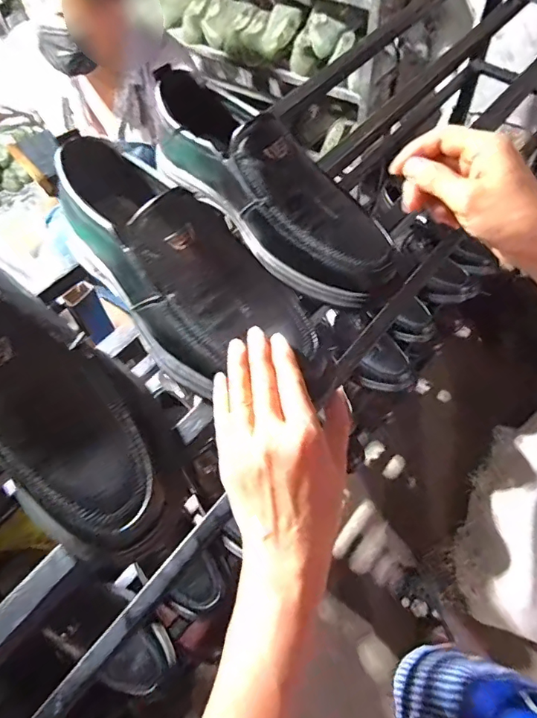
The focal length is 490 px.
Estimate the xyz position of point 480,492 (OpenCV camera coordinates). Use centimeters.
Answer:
(51.4, 32.1, 116.5)

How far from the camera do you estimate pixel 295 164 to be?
41.4 cm

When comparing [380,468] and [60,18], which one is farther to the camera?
[380,468]

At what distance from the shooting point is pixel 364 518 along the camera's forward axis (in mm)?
1314

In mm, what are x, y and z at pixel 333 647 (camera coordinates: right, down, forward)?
(154, 671, 1155)

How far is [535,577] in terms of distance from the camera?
3.341 feet

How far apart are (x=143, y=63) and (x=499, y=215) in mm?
998

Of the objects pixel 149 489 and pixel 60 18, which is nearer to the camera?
pixel 149 489

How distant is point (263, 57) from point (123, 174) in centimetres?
108.3

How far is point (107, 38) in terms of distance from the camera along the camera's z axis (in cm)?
95.3

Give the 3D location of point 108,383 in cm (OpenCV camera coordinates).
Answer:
(-10.8, 1.7, 34.1)

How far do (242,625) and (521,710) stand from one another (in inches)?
12.78

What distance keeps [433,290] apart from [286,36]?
79.1 centimetres

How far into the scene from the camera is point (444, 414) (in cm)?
150.3

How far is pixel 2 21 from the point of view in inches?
67.78

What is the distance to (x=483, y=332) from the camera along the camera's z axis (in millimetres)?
1549

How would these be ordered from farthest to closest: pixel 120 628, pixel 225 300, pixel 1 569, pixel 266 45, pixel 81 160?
pixel 266 45 → pixel 1 569 → pixel 120 628 → pixel 81 160 → pixel 225 300

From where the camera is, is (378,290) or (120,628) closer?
(378,290)

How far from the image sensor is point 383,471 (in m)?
1.347

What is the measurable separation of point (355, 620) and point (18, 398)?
1.095 meters

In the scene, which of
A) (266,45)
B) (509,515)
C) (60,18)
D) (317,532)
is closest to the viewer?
(317,532)

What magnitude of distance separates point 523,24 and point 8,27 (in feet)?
5.581

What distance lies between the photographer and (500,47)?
3.592 feet
